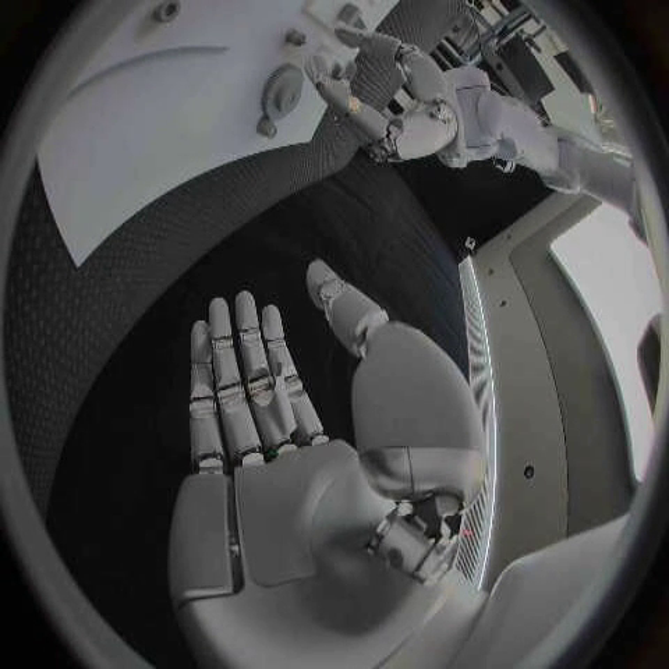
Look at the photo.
Query: How far does the camera sit from pixel (212, 200)?
Result: 197mm
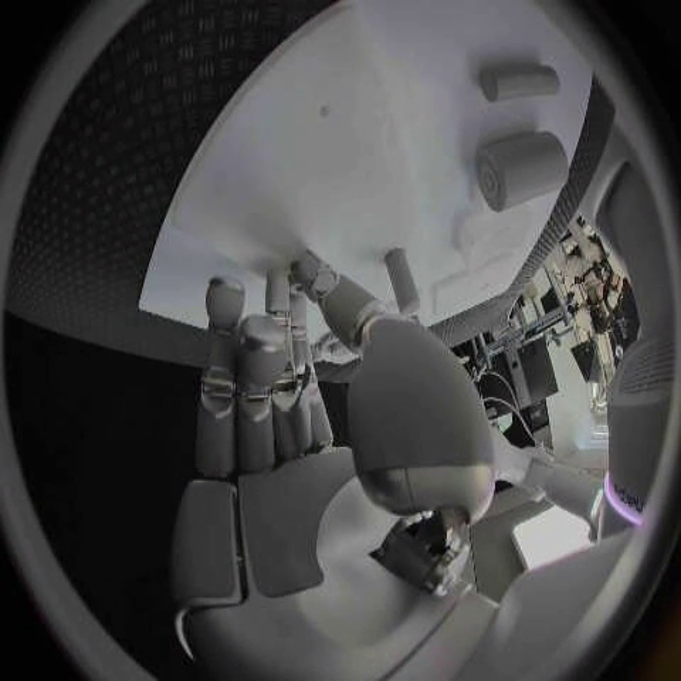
Query: How far does the camera sit from pixel (267, 166)?
Result: 67mm
